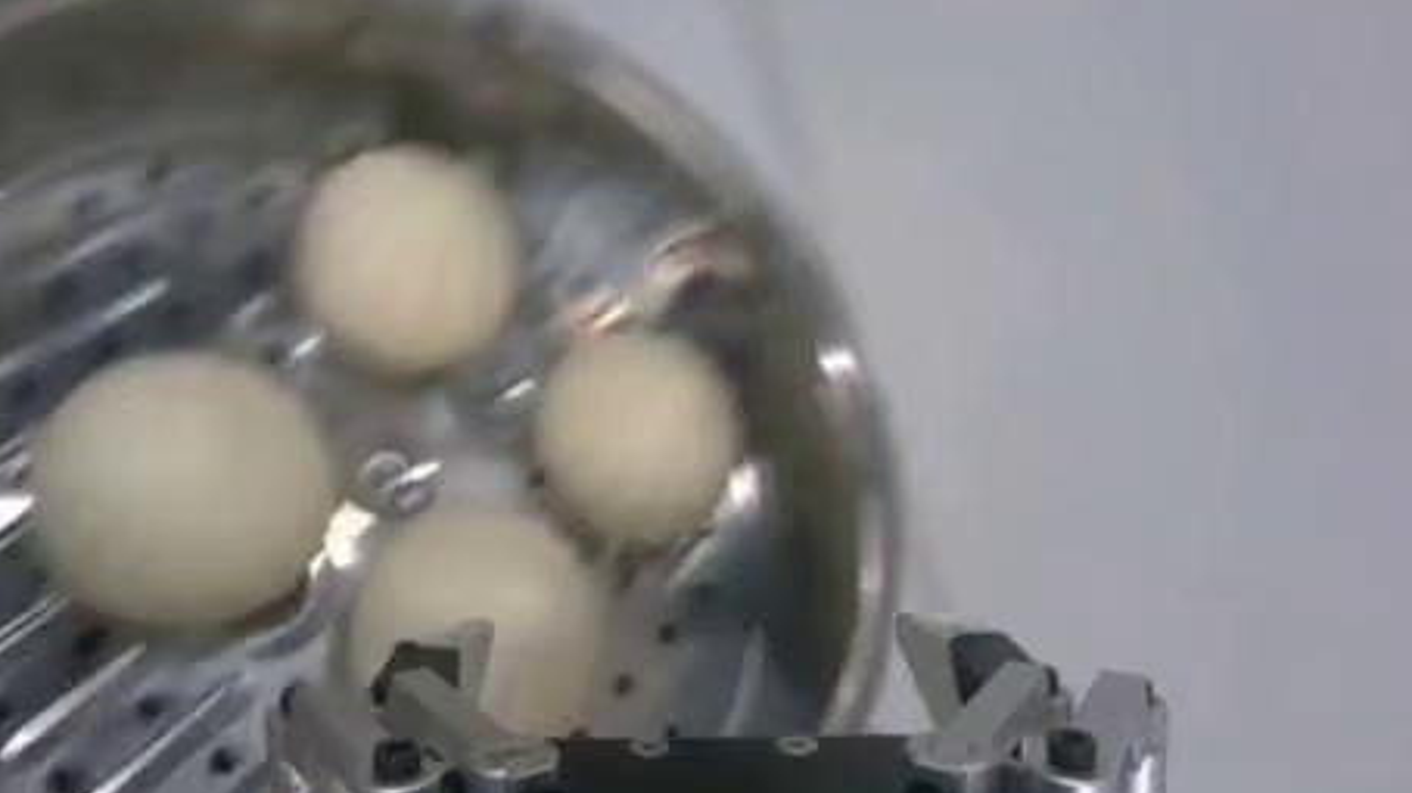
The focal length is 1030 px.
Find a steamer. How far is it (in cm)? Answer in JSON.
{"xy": [847, 471], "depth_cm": 33.0}
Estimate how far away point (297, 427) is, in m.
0.28
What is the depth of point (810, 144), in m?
0.77
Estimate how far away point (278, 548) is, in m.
0.27
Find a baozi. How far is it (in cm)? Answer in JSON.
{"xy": [181, 483], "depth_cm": 25.2}
